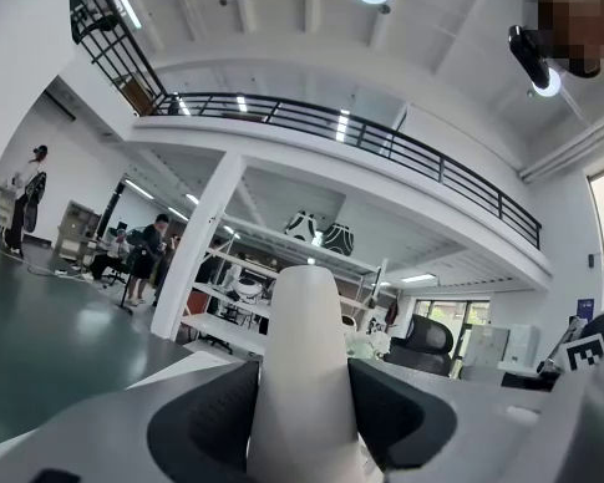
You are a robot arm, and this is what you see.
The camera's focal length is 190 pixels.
Operator: Compare the depth of the surface at (223, 152) and the surface at (374, 102). Which is farther?
Robot: the surface at (374, 102)
Operator: Compare the depth of the surface at (226, 332) and the surface at (258, 197). Which is farther?
Robot: the surface at (258, 197)
Operator: depth of the surface at (274, 211)
[feet]
Robot: ~14.0 feet
Operator: 9 feet: is the surface at (188, 184) farther than that from the camera?
Robot: yes
Operator: Looking at this photo, what's the depth of the surface at (242, 202) in feet?
Robot: ~13.2 feet
